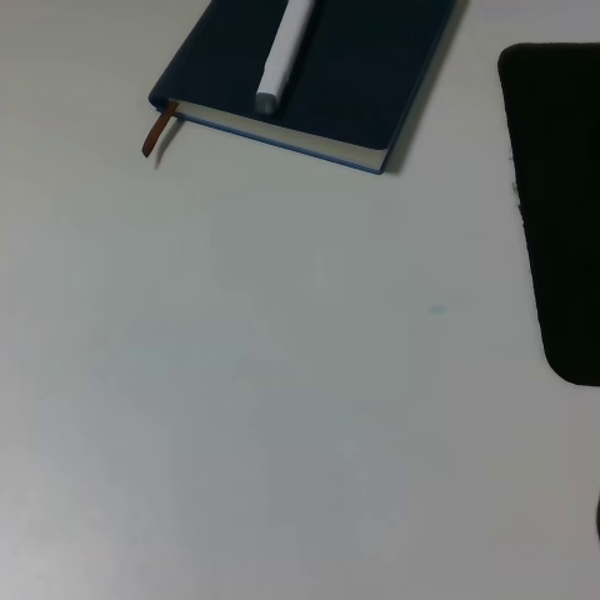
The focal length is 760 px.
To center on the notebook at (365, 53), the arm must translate right.
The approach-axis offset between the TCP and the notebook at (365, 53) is 405 millimeters.
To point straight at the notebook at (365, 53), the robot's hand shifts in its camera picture up.
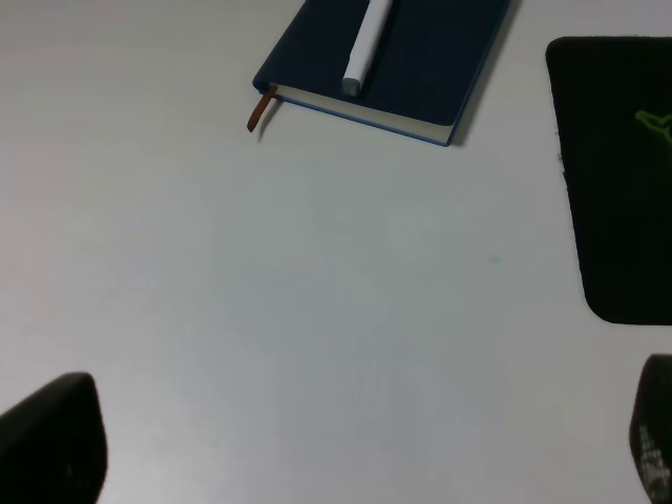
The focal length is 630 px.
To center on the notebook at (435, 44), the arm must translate right.
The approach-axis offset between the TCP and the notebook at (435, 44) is 406 millimeters.
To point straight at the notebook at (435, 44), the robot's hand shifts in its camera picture up.
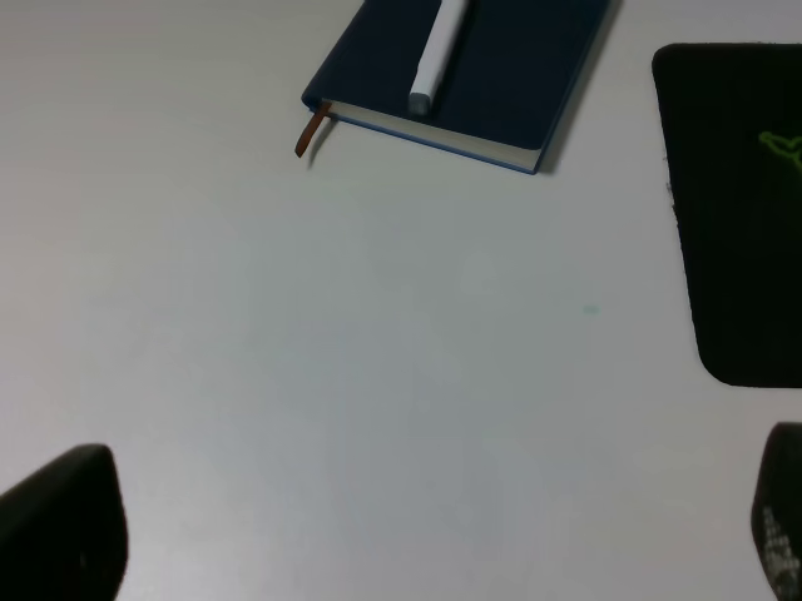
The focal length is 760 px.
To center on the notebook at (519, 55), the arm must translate right.
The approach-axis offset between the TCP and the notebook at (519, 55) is 403 millimeters.
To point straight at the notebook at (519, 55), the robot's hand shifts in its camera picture up.
